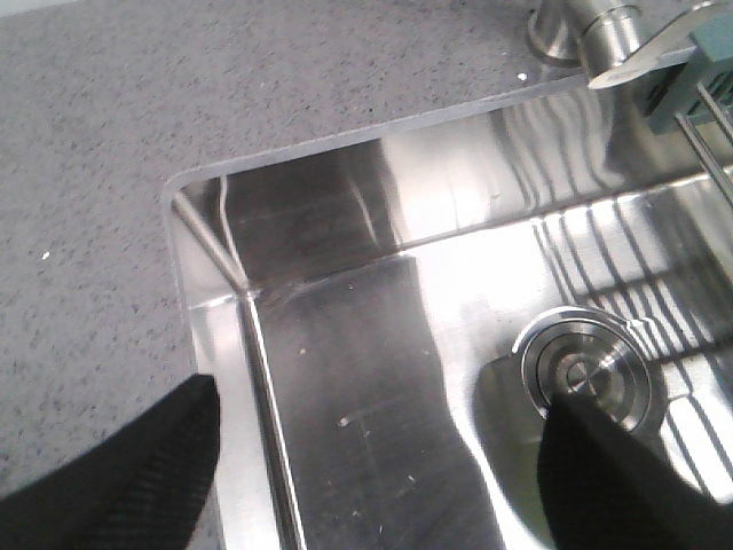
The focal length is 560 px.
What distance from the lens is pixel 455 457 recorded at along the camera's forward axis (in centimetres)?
47.5

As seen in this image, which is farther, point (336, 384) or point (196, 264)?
point (336, 384)

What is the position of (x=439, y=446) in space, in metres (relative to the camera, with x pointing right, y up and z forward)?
(0.075, -0.165, 0.478)

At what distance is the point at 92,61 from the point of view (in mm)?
387

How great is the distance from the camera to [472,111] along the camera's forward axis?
0.372 meters

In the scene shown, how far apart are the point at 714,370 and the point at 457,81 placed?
0.359 meters

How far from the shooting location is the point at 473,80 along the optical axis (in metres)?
0.368

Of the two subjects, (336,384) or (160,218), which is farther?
(336,384)

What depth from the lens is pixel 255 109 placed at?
0.366 metres

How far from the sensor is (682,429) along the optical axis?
0.484m

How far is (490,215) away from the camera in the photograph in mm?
538

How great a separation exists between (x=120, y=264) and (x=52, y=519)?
0.907 ft

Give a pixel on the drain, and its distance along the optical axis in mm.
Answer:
[584, 374], 502 mm

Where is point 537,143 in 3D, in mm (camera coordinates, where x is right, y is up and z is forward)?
(144, 83, 434)

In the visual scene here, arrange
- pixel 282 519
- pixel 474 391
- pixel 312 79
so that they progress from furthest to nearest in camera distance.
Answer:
pixel 474 391 → pixel 282 519 → pixel 312 79

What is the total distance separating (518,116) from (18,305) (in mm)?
334

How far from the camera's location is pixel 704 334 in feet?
1.685
